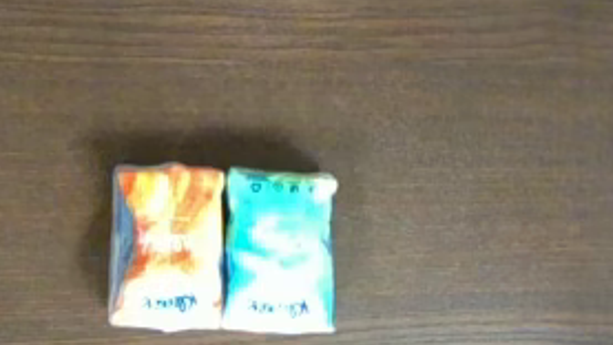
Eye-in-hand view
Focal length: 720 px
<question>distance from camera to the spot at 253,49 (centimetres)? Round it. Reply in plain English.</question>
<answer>36 centimeters or so.</answer>
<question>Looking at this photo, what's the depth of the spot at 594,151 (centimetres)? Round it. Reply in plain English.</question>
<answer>Roughly 39 centimeters.</answer>
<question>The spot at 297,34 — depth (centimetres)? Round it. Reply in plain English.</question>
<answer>Depth: 36 centimeters.</answer>
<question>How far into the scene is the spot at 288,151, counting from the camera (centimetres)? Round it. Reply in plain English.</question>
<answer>It's roughly 36 centimeters from the lens.</answer>
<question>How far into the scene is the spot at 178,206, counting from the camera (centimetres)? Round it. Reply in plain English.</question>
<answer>Roughly 32 centimeters from the viewpoint.</answer>
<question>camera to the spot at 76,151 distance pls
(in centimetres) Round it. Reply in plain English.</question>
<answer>I'd say 34 centimeters.</answer>
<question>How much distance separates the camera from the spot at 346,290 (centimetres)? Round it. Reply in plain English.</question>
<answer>37 centimeters.</answer>
